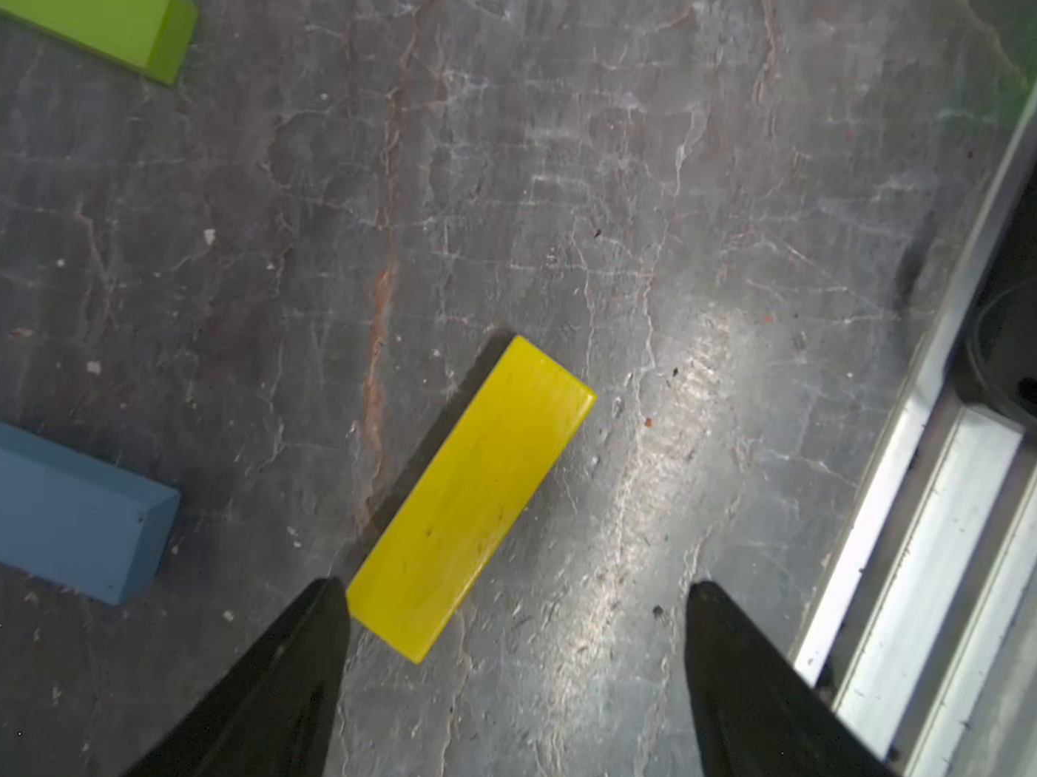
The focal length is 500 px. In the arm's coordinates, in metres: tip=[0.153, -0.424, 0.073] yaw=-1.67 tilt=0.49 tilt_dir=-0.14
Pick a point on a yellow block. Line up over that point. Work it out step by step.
Yellow block: pixel (471, 499)
Spot straight below the gripper: (508, 523)
Gap right in the picture ≈ -0.011 m
Gap up in the picture ≈ 0.006 m
Picture right, in the arm's axes = (cos(yaw), sin(yaw)) = (cos(-1.67), sin(-1.67)) = (-0.099, -0.995)
Picture up, in the arm's axes = (-sin(yaw), cos(yaw)) = (0.995, -0.099)
Move = gap right × picture right + gap up × picture up = -0.011 × (-0.099, -0.995) + 0.006 × (0.995, -0.099) = (0.007, 0.010) m
New position = tip + move = (0.153, -0.424) + (0.007, 0.010) = (0.160, -0.414) m
Length of the move = √(0.007² + 0.010²) = 0.012 m
Lined up before the move (within 0.02 m)? 0.012 < 0.02, so yes
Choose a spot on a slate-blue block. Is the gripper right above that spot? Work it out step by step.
Slate-blue block: pixel (48, 509)
Spot straight below the gripper: (508, 523)
Gap right in the picture ≈ -0.129 m
Gap up in the picture ≈ 0.004 m
Picture right, in the arm's axes = (cos(yaw), sin(yaw)) = (cos(-1.67), sin(-1.67)) = (-0.099, -0.995)
Picture up, in the arm's axes = (-sin(yaw), cos(yaw)) = (0.995, -0.099)
Move = gap right × picture right + gap up × picture up = -0.129 × (-0.099, -0.995) + 0.004 × (0.995, -0.099) = (0.017, 0.128) m
New position = tip + move = (0.153, -0.424) + (0.017, 0.128) = (0.170, -0.296) m
Length of the move = √(0.017² + 0.128²) = 0.129 m
Lined up (within 0.02 m)? 0.129 ≥ 0.02, so no
